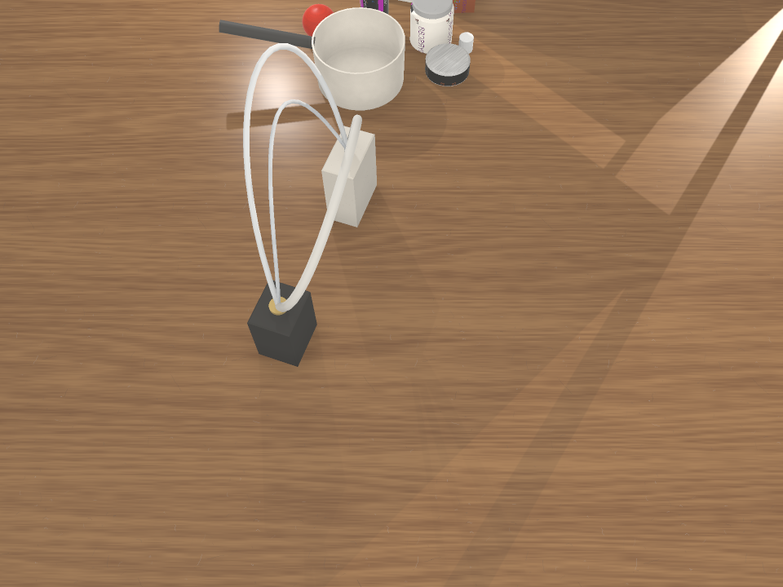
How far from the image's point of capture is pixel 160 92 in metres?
1.46

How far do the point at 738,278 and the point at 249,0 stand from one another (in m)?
1.09

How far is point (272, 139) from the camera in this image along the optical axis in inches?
39.74

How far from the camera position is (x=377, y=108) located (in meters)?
1.44

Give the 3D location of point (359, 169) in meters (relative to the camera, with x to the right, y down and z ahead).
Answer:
(-0.051, -0.195, 1.203)

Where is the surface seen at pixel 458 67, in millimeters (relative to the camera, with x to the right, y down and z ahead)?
(126, -425, 1437)

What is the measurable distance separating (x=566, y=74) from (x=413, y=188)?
403 millimetres

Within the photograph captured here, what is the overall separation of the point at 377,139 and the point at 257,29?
0.952ft

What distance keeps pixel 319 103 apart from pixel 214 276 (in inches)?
16.03

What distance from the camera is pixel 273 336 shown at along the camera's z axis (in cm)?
110.4

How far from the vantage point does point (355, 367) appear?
1.18m

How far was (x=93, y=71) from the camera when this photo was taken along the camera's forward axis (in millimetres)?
1489

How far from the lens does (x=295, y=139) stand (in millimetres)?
1401

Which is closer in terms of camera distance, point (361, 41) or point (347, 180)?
point (347, 180)

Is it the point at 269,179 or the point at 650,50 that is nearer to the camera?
the point at 269,179

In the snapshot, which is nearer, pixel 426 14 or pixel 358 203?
pixel 358 203

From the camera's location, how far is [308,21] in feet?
4.84
